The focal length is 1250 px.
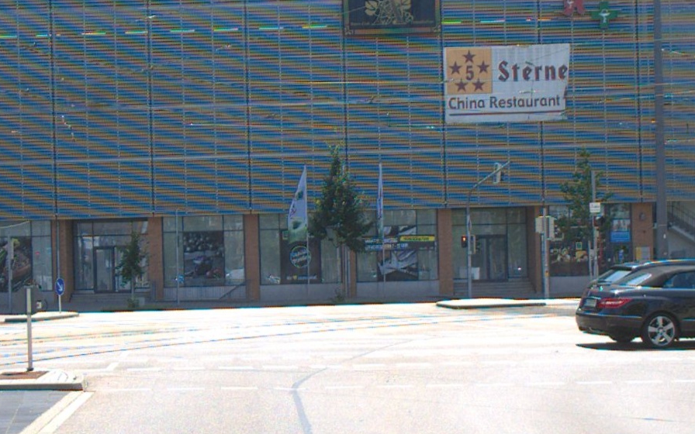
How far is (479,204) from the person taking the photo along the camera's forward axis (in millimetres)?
69571

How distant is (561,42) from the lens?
230 ft

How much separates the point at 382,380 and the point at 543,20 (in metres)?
55.2

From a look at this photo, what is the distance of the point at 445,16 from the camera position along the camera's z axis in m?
75.0

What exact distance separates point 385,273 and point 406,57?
37.9 feet

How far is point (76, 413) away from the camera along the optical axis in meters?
13.3

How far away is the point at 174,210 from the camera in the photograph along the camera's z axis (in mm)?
68611

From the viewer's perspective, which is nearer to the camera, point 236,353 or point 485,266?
point 236,353

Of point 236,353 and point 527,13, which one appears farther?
point 527,13

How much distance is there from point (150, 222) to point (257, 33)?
457 inches

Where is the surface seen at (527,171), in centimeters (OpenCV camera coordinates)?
(984, -237, 6985)

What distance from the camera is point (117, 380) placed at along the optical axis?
17.1 metres

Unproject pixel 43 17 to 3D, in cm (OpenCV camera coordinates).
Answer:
(-1678, -1050, 6872)

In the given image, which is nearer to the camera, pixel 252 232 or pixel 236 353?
pixel 236 353

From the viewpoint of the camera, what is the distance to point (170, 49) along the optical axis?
69022 mm

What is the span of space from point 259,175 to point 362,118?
640 cm

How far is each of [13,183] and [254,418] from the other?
58086 millimetres

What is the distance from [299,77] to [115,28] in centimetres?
1044

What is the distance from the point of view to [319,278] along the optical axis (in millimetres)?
69587

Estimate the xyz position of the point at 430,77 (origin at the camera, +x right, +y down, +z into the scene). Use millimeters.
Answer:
(4565, -7296, 69827)

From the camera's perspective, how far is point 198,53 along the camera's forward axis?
69.1m
